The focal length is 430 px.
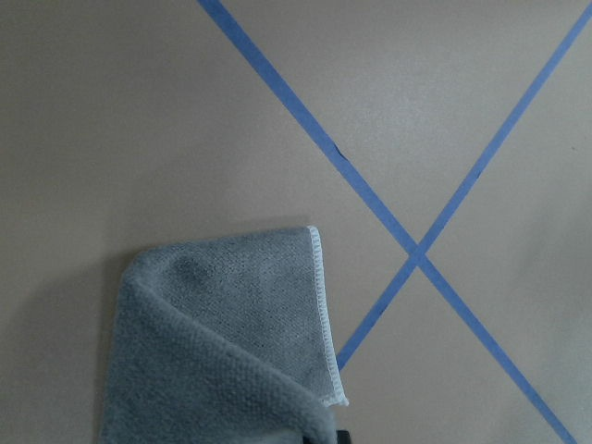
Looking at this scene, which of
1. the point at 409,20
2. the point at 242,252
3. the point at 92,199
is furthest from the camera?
the point at 409,20

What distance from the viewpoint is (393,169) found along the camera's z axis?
0.967ft

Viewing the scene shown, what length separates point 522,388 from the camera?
0.375 meters

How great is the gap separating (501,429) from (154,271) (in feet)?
1.072

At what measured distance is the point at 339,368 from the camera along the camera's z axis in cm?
28.6

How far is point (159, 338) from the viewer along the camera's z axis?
0.677 feet

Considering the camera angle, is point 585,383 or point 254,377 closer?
point 254,377

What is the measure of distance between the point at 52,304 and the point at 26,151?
0.243 ft

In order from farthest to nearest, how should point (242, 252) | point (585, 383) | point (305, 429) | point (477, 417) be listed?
1. point (585, 383)
2. point (477, 417)
3. point (242, 252)
4. point (305, 429)

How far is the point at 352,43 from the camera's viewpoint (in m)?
0.273

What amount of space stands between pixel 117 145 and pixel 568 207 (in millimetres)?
376

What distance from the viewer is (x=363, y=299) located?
0.291 m

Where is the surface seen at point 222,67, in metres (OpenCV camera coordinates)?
(-0.041, -0.087, 0.237)

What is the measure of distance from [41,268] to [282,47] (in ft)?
0.577

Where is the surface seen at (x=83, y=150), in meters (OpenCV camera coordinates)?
(-0.104, -0.036, 0.210)

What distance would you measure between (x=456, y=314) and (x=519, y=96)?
7.19 inches

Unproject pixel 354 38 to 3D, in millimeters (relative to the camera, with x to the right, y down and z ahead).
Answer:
(37, -118, 273)

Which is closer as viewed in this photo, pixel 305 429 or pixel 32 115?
pixel 305 429

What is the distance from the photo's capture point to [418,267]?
0.311 metres

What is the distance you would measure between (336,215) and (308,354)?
0.089 m

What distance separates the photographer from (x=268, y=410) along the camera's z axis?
185 millimetres

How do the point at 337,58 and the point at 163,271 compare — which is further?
the point at 337,58

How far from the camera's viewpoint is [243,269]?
0.240 m
